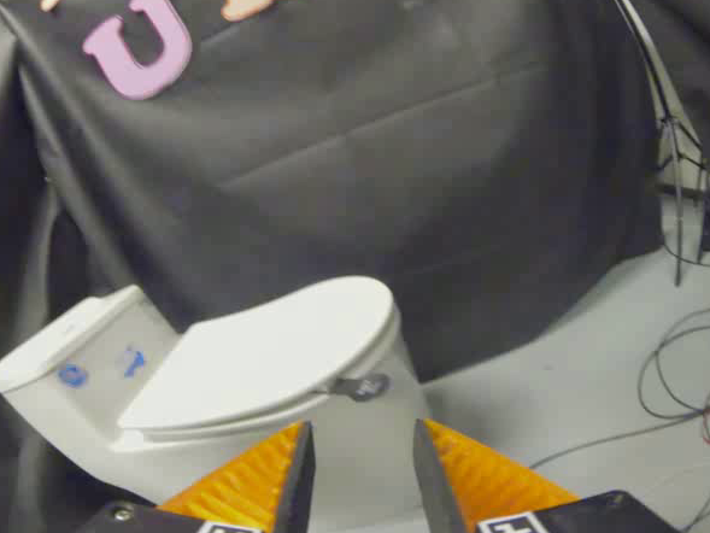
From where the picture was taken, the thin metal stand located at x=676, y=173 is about 64 centimeters away.
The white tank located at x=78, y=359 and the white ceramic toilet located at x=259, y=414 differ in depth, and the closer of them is the white ceramic toilet.
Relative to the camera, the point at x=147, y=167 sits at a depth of 73 centimeters.
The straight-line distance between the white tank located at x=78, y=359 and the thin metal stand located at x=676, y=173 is 118 centimeters.
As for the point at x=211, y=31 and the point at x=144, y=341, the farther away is the point at x=211, y=31.
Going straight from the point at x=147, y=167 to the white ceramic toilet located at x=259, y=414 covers 69 centimeters.
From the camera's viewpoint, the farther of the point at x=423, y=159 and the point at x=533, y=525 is the point at x=423, y=159.
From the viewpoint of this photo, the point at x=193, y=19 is 58 centimeters away.
